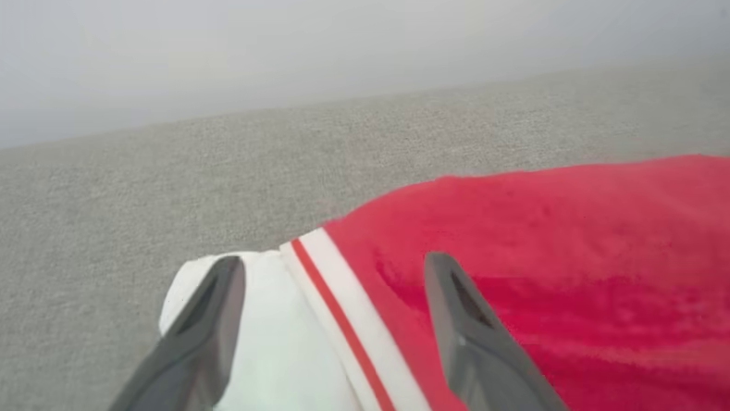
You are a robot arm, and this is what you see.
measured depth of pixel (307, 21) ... 37.8 cm.
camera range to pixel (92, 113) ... 40.7 cm.
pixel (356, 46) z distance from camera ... 40.1 cm.
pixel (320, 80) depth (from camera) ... 41.9 cm.
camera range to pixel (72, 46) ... 36.1 cm.
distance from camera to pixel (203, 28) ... 36.8 cm.
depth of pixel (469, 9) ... 39.4 cm.
